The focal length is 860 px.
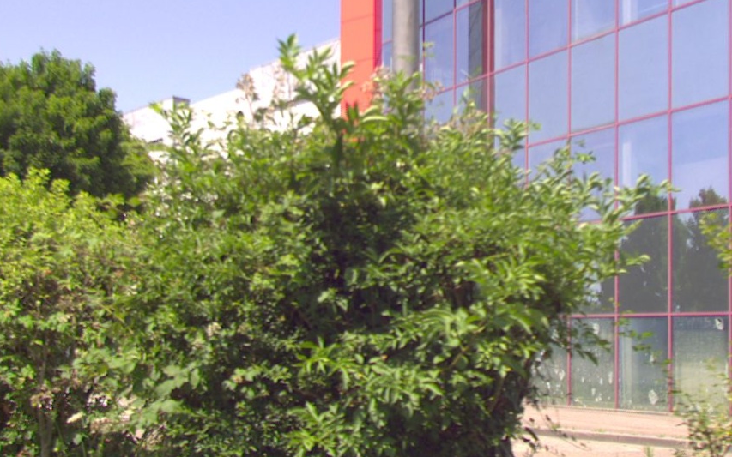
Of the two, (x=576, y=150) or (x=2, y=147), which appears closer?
(x=576, y=150)

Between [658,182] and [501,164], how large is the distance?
568 mm

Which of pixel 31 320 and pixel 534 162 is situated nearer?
pixel 534 162

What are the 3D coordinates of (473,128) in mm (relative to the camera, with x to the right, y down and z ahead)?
(438, -392, 3534)

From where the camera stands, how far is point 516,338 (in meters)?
2.85

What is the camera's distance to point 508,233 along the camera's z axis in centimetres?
313

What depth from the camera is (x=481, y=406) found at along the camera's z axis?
125 inches

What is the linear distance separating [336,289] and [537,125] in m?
0.97

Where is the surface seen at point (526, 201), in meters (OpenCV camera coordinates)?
(0.61, -0.10, 3.28)

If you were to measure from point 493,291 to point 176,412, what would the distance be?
4448 mm

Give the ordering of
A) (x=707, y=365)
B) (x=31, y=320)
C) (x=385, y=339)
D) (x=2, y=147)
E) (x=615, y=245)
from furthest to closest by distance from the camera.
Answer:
(x=2, y=147) > (x=31, y=320) > (x=707, y=365) > (x=385, y=339) > (x=615, y=245)

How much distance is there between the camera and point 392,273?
3250mm

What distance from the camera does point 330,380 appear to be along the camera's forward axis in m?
3.41

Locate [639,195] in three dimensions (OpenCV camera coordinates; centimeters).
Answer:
(98, -11, 306)

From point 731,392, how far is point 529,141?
4.90ft

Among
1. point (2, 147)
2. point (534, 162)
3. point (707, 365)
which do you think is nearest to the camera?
point (534, 162)

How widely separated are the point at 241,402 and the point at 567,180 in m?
5.00

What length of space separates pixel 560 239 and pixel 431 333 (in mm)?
590

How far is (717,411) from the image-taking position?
3.43m

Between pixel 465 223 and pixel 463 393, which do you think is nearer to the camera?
pixel 463 393

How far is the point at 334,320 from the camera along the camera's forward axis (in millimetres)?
3383

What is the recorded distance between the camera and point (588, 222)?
3311mm

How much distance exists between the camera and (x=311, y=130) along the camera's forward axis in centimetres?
358
